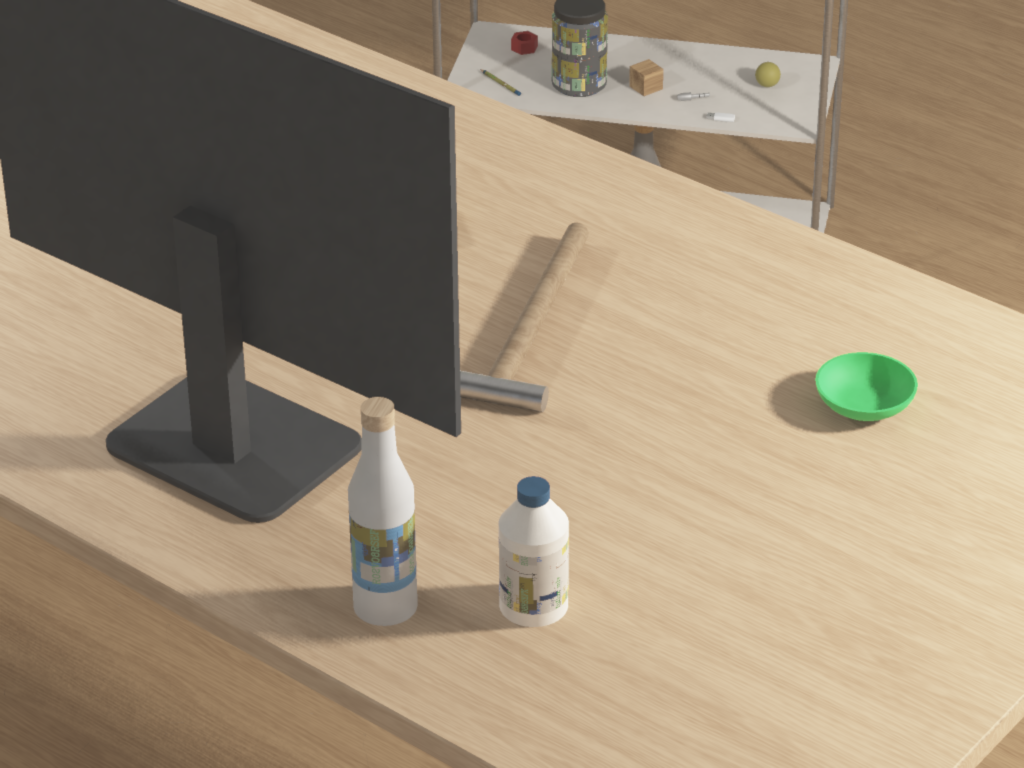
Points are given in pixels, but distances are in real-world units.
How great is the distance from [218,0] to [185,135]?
97.6 centimetres

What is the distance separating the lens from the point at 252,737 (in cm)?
381.8

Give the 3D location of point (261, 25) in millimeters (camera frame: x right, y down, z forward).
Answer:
(-310, -444, 3634)

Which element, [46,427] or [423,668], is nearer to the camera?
[423,668]

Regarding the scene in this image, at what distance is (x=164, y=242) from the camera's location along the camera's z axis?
284.4 centimetres

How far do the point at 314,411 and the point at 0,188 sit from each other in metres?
0.581

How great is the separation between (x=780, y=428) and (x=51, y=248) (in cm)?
75.8

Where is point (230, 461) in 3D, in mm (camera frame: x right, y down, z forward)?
(-279, 77, 2909)

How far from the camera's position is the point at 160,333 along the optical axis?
10.185 feet

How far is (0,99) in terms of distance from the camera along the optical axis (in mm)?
2892

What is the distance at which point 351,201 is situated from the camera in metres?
2.647

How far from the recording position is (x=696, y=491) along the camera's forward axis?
2882 millimetres

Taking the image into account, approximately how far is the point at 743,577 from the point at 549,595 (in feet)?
0.653

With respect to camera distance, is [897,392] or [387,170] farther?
[897,392]

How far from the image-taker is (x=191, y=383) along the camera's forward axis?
2884 millimetres

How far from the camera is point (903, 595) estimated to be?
9.036 feet

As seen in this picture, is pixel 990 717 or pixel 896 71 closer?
pixel 990 717
